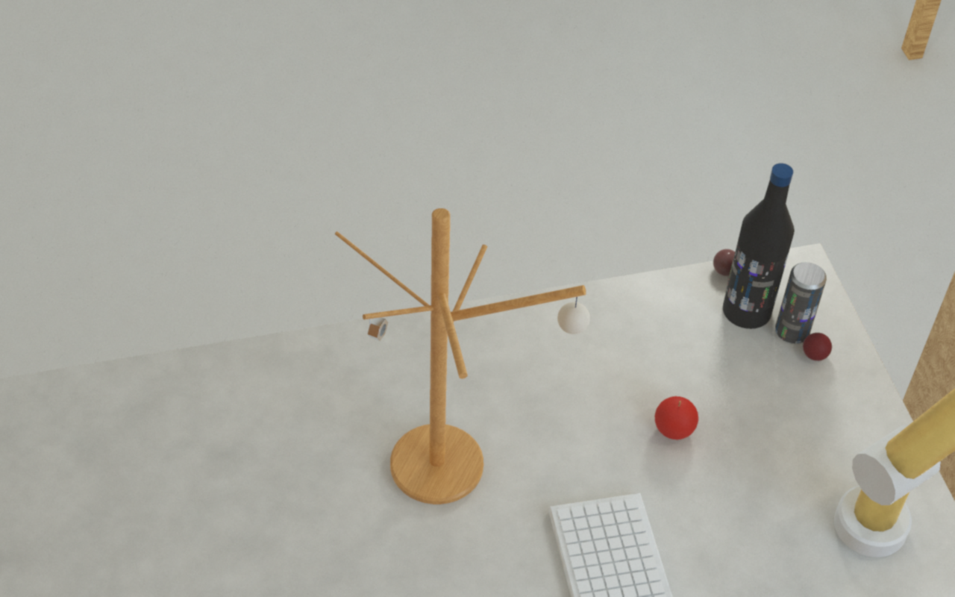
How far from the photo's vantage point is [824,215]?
11.114ft

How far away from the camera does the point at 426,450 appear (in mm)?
2145

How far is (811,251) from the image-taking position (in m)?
2.434

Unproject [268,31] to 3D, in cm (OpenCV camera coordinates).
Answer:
(-51.3, -65.4, 373.8)

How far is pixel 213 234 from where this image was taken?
129.74 inches

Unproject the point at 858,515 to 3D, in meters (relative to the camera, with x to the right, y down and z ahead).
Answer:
(0.514, 0.293, 2.060)

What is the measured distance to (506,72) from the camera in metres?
3.666

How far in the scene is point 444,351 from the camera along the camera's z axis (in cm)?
193.5

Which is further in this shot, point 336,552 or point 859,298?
point 859,298

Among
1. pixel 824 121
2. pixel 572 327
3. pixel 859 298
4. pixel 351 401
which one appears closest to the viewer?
pixel 572 327

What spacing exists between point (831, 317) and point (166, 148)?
5.635 ft

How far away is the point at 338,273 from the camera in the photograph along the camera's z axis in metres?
3.234

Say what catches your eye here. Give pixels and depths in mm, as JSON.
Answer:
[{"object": "nut", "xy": [377, 328], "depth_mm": 1828}]

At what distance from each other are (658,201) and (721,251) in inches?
40.86

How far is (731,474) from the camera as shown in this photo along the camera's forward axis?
2.151 m

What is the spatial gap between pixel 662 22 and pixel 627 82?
24.9 centimetres

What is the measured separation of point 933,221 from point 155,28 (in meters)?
1.898

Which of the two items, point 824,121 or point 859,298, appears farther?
point 824,121
